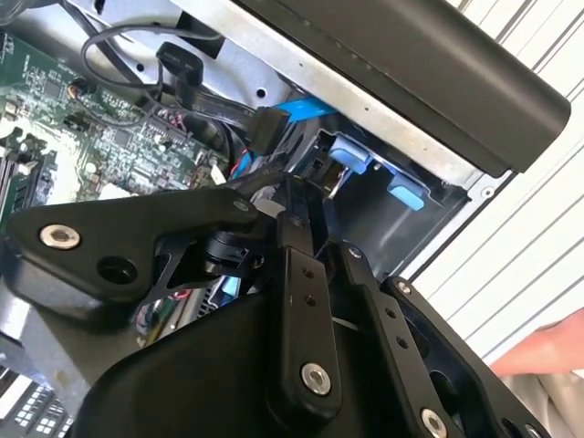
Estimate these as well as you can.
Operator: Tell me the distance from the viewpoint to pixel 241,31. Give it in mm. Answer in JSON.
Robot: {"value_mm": 121}
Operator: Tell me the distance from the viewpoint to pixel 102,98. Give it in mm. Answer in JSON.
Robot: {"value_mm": 279}
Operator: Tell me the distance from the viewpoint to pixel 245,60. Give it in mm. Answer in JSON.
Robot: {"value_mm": 191}
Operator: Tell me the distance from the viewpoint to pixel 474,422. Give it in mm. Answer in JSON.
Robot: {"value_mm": 84}
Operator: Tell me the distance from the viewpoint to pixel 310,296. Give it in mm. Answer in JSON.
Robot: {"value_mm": 86}
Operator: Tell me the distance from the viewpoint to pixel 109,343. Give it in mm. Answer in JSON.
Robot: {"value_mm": 66}
